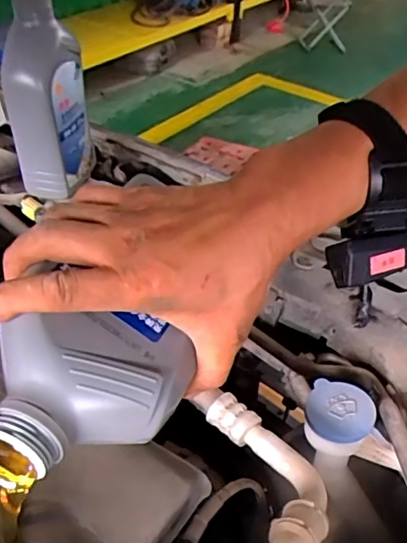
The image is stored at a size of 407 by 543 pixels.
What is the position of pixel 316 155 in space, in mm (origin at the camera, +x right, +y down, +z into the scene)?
(63, -64, 304)

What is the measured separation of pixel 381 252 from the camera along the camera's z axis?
1.086 ft

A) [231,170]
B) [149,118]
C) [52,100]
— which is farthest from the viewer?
[149,118]

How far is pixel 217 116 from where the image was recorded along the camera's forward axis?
8.771ft

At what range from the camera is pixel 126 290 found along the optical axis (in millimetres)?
277

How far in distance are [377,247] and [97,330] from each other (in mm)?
177

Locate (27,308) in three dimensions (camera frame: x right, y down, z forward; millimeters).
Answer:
(-90, 19, 276)

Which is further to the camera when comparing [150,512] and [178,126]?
[178,126]

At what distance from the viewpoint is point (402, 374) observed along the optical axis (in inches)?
18.91

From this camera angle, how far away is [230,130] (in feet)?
8.682

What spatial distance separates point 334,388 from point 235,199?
0.730 feet

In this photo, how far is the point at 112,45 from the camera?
2.745 m

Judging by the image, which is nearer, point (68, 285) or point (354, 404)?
point (68, 285)

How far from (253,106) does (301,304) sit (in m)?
2.389

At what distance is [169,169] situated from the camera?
823 millimetres

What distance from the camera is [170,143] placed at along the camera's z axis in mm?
2489

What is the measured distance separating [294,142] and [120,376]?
16.4 centimetres

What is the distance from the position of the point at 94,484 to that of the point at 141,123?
100.45 inches

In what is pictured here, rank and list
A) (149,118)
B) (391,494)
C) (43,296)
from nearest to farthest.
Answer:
(43,296)
(391,494)
(149,118)

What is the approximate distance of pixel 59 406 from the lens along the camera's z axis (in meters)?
0.271

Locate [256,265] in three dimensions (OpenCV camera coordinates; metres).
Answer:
(0.030, -0.003, 0.297)

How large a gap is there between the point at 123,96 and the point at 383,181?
2645mm

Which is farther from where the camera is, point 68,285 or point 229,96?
point 229,96
